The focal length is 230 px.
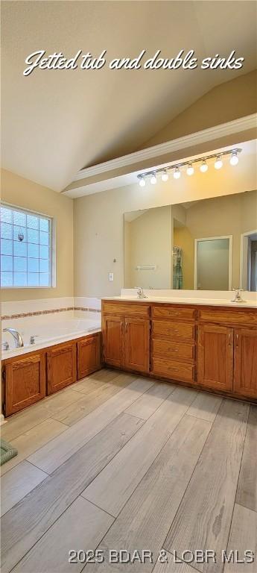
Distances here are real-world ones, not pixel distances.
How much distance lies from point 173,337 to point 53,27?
2726 millimetres

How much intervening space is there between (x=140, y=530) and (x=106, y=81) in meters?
3.21

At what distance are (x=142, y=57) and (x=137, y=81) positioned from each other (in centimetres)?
17

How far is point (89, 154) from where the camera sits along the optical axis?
9.63 feet

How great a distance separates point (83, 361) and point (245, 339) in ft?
5.61

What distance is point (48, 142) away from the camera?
2592 millimetres

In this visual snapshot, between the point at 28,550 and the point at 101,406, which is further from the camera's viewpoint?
the point at 101,406

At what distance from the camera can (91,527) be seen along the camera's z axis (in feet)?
3.51

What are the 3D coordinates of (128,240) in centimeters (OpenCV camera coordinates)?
(0, -64, 326)

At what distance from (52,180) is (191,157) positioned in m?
1.85

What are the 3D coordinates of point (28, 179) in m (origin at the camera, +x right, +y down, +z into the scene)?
(-1.28, -1.37, 3.01)

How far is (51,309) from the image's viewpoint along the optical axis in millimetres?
3379

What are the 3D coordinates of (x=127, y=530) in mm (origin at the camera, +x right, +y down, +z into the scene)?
(-3, 1103, 1062)

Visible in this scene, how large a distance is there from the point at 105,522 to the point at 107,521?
0.01 meters

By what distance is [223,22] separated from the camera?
2004 millimetres

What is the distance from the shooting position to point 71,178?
3.23m

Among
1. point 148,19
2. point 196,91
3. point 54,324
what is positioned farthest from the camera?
point 54,324

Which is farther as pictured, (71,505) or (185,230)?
(185,230)

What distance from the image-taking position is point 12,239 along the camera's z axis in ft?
9.65

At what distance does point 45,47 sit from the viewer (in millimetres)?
1804

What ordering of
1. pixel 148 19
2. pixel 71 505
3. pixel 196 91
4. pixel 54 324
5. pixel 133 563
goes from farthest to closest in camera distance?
pixel 54 324
pixel 196 91
pixel 148 19
pixel 71 505
pixel 133 563

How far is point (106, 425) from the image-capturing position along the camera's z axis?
5.93 feet

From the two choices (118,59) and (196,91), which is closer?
(118,59)
